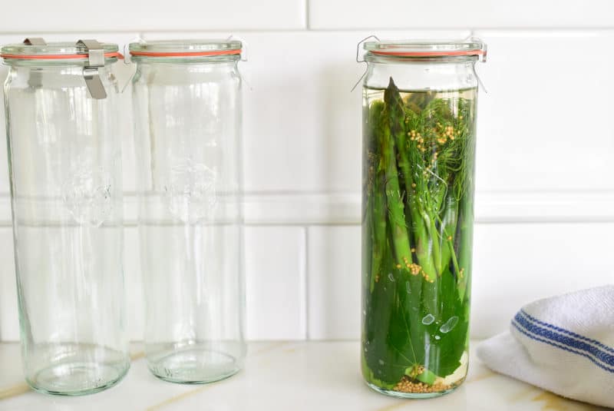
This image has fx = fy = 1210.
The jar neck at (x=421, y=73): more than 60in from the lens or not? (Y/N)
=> N
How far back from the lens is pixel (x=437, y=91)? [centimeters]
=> 72.0cm
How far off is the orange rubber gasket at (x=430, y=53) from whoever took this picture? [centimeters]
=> 71.3cm
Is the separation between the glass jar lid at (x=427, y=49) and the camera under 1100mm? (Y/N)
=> Y
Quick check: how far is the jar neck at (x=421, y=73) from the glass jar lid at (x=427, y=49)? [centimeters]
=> 1.9cm
